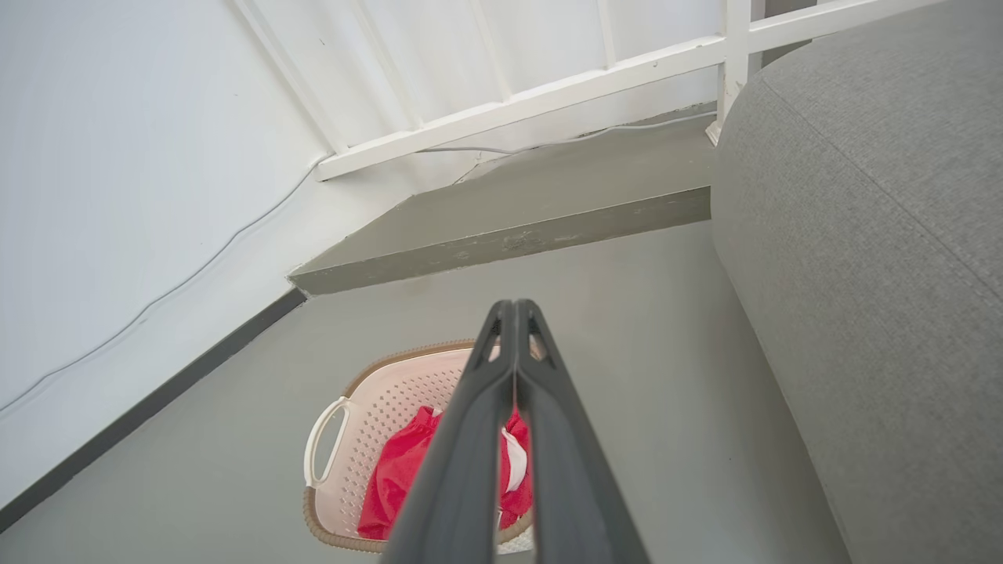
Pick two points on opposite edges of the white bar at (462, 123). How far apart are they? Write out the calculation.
Physical span ≈ 81.5 cm
Edges: (317, 166), (724, 46)
Span in pixels = √((724 - 317)² + (166 - 46)²) = 424 px
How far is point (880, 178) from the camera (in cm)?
22.7
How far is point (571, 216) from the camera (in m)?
0.712
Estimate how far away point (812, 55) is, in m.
0.331
